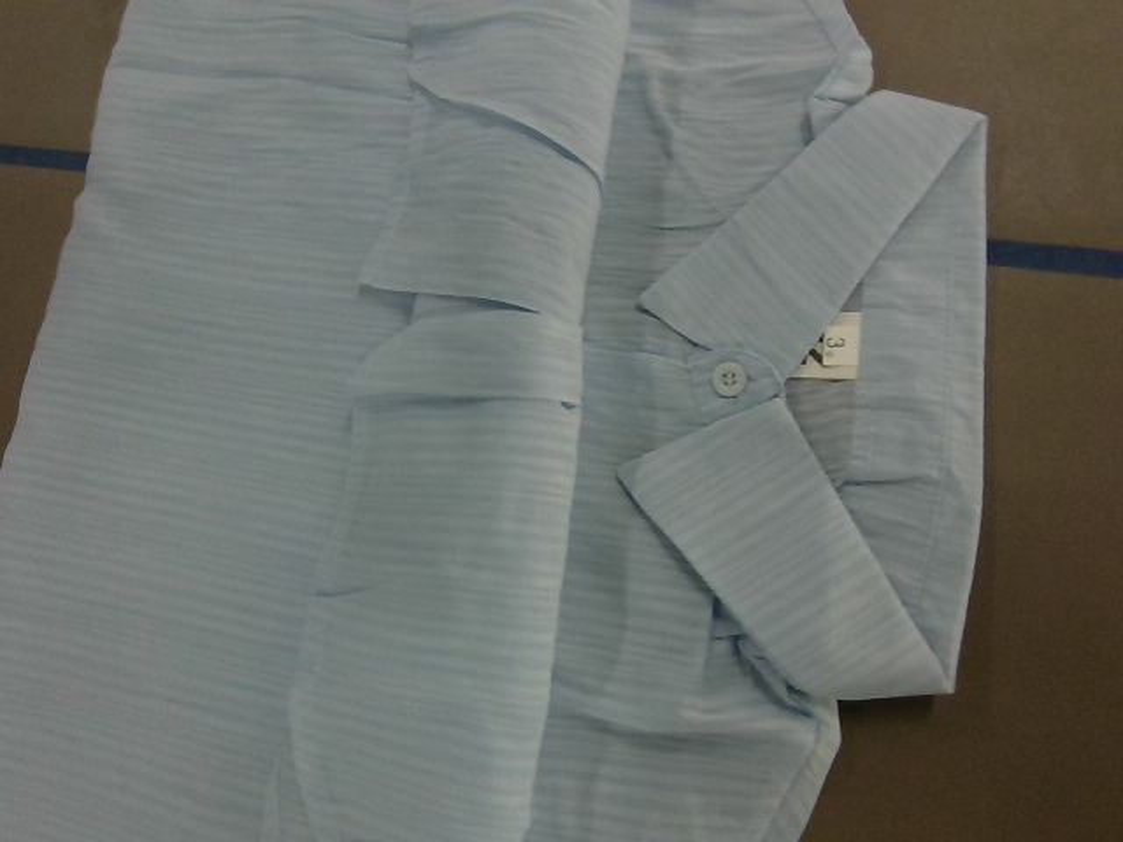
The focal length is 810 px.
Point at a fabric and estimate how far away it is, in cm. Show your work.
Position in the image: (407, 535)
Opposite edges: (18, 421), (979, 421)
Apparent size = 979 − 18 = 961 px
Actual size ≈ 37.6 cm
Distance = focal length × actual size ÷ apparent size = 810 × 37.6 ÷ 961 = 31.7 cm
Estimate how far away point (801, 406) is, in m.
0.279
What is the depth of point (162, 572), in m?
0.311
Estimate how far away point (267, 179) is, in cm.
34.1
